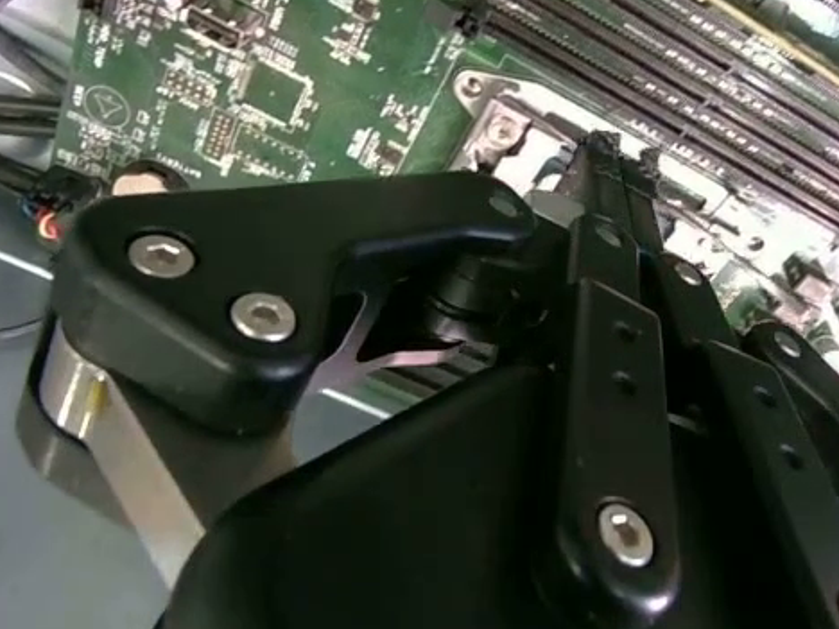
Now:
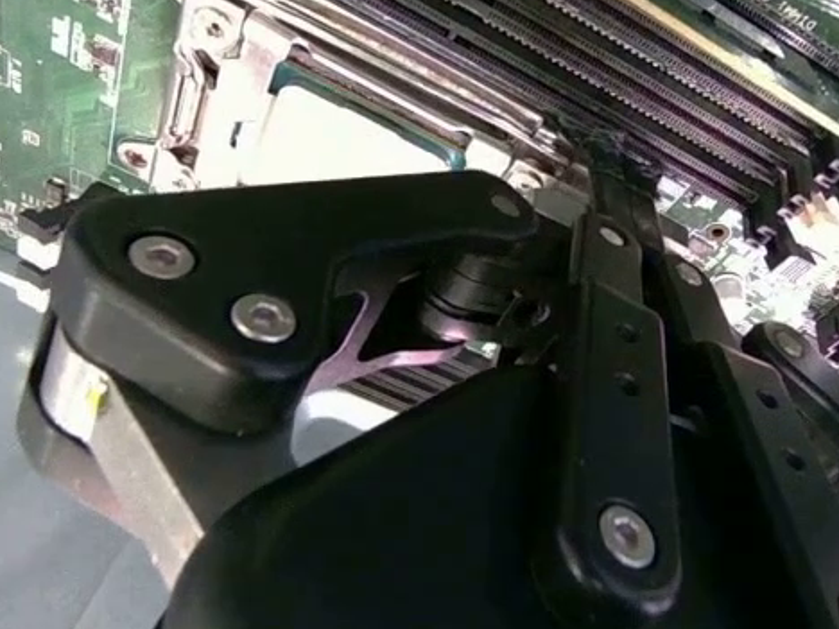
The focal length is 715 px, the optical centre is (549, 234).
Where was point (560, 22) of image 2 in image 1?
[760, 121]
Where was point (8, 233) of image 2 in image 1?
hidden
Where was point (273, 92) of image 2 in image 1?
[535, 179]
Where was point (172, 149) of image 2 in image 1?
hidden
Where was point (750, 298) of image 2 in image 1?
out of view
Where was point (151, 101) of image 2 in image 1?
hidden
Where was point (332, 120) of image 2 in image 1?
hidden
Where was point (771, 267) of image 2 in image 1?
out of view
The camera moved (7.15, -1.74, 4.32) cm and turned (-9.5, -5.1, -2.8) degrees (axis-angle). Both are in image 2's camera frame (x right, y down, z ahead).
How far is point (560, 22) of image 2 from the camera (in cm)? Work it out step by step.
Same point in image 1: (760, 121)
Lens distortion: small
With the camera's turn undone = (760, 121) rotated by (9.5, 5.1, 2.8) degrees = (850, 2)
Parallax in x = 850 - 560 = 290 px
Pixels from centre = 850 - 549 = 301 px
Depth = (focal length * move right - pixels from centre * move ahead) / parallax = (715 * 7.15 - 301 * 4.32) / 290 = (5112.25 - 1300.32) / 290 = 3811.93 / 290 = 13.1 cm
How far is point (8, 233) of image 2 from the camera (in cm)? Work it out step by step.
Same point in image 1: hidden, so can't triangulate
Estimated depth: about 19.8 cm
